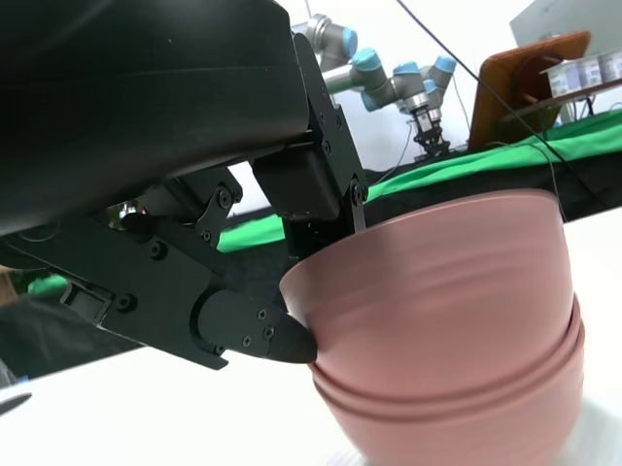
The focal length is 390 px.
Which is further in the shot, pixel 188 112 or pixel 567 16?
pixel 567 16

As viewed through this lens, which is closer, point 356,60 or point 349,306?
point 349,306

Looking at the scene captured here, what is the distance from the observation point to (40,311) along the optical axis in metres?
0.743

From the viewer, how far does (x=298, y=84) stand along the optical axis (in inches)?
3.49

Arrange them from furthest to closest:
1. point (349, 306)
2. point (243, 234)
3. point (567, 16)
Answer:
point (567, 16)
point (243, 234)
point (349, 306)

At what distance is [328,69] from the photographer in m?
1.620

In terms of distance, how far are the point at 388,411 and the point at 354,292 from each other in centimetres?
4.1

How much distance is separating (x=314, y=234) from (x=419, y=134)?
3.781 feet

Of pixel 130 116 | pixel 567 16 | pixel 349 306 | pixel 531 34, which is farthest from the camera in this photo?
pixel 531 34

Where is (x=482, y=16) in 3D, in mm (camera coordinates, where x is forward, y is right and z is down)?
(1930, 841, -1101)

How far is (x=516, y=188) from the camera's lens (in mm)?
749

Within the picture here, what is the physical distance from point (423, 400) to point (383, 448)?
0.092 feet

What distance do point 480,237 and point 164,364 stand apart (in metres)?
0.434

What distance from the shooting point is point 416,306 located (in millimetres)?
111

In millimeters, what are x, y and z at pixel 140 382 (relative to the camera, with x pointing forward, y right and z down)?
(411, -189, 160)

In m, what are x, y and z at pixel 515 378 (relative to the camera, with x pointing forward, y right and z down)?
(0.114, 0.060, 0.043)

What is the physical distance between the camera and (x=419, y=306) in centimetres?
11.1

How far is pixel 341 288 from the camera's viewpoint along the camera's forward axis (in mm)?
122

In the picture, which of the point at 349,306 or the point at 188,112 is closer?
the point at 188,112

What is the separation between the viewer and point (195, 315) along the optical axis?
91 millimetres

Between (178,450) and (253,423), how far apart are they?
0.170 ft

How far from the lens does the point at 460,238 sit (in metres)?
0.104

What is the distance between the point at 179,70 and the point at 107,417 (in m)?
0.378
